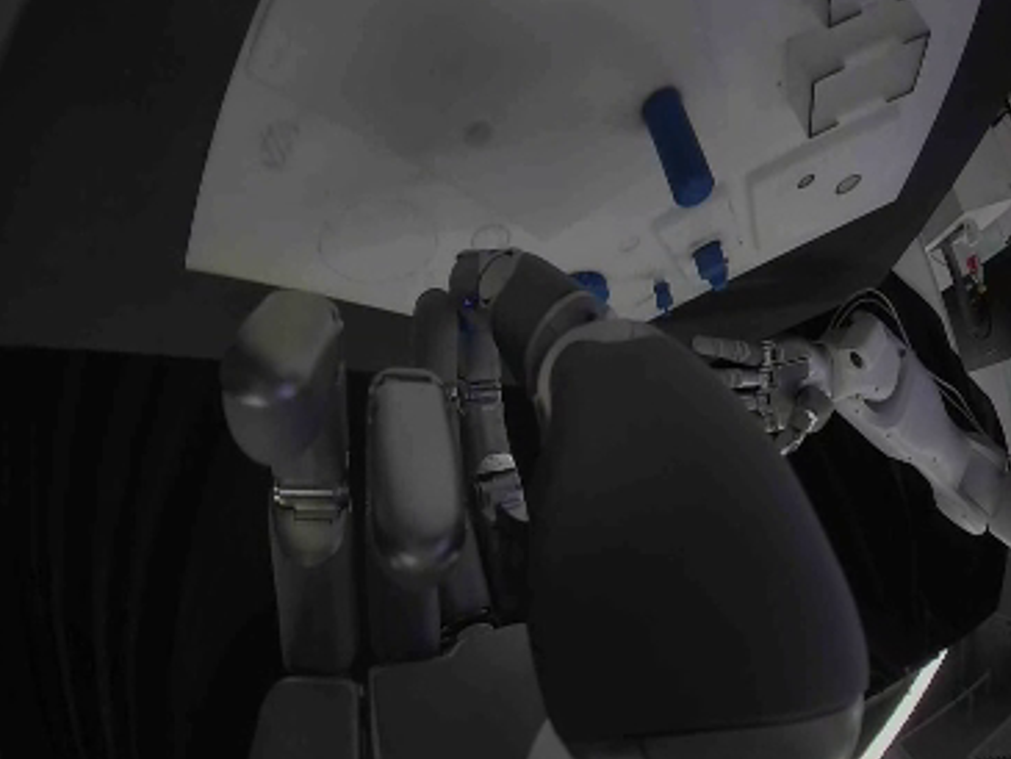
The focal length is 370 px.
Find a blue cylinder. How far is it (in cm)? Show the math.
Location: (691, 178)
Opposite edges: (655, 91), (700, 204)
Apparent size = √((700 - 655)² + (204 - 91)²) = 122 px
Actual size ≈ 4.0 cm
Distance from the camera = focal length × actual size / apparent size = 370 × 4.0 / 122 = 12.1 cm
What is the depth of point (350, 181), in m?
0.130
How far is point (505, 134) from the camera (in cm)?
12.3
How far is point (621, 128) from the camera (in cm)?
13.3
